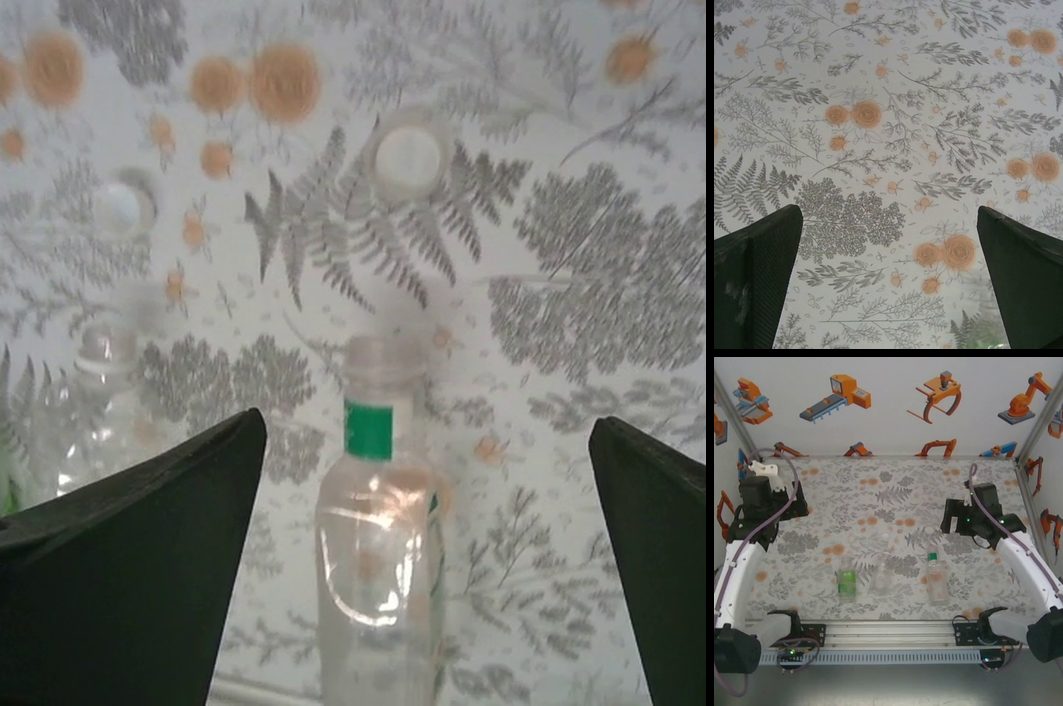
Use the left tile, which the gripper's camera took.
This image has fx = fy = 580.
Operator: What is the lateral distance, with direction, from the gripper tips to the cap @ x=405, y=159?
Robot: My estimate is 1.3 cm to the left.
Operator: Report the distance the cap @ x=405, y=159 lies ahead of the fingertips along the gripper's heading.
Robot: Looks like 18.7 cm.
